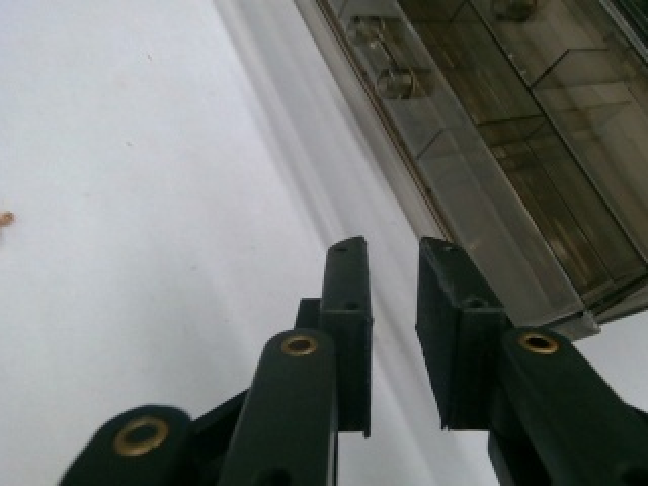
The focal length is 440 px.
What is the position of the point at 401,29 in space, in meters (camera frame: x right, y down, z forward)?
(0.029, -0.078, 0.159)

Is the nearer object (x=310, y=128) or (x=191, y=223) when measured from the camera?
(x=191, y=223)

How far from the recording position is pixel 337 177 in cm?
19.7

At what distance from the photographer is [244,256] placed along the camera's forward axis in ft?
0.544

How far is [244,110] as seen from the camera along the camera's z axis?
195 millimetres

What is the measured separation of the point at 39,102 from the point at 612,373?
268 millimetres

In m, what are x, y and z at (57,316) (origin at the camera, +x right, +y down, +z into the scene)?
(-0.080, 0.022, 0.138)

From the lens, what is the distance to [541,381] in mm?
59

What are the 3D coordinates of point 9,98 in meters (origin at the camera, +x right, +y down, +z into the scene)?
(-0.110, -0.051, 0.162)

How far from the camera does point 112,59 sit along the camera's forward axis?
0.603 ft

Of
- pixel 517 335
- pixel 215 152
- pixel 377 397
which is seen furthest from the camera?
pixel 215 152

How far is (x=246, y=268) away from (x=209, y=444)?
103 mm

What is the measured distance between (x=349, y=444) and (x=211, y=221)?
0.306 ft

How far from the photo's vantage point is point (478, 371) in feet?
0.244

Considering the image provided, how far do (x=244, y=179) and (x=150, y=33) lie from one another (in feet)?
0.262

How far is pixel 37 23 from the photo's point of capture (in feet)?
0.588

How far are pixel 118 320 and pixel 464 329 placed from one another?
113 mm

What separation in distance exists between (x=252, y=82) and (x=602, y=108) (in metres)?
0.143

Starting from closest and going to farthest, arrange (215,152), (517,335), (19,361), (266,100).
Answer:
(517,335) → (19,361) → (215,152) → (266,100)

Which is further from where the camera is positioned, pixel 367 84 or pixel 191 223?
pixel 367 84

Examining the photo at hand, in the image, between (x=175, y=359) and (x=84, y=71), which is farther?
(x=84, y=71)

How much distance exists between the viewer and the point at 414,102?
158 millimetres

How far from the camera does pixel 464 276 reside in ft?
0.274
